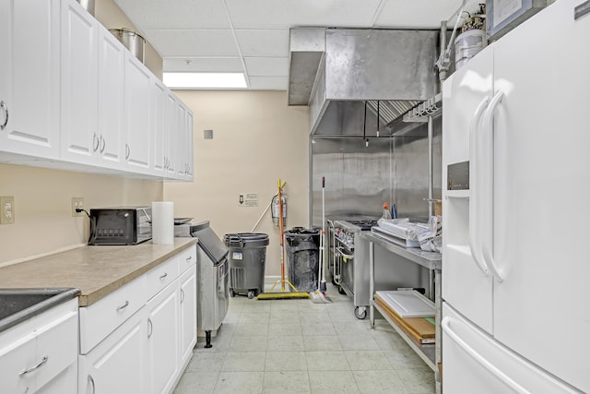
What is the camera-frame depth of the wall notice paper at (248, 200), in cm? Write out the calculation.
Edges: (238, 199), (258, 199)
Real size parallel to the image plane ≈ 29.6 cm
Size in pixels = 258 - 238 = 20 px
Focal length ≈ 340 px
Distance = focal length × real size / size in pixels = 340 × 29.6 / 20 = 503.2 cm
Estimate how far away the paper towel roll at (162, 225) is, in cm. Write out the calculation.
Edges: (163, 201), (162, 244)
Real size parallel to the image plane ≈ 32.5 cm
Size in pixels = √((163 - 162)² + (244 - 201)²) = 43 px
Distance = focal length × real size / size in pixels = 340 × 32.5 / 43 = 257.0 cm
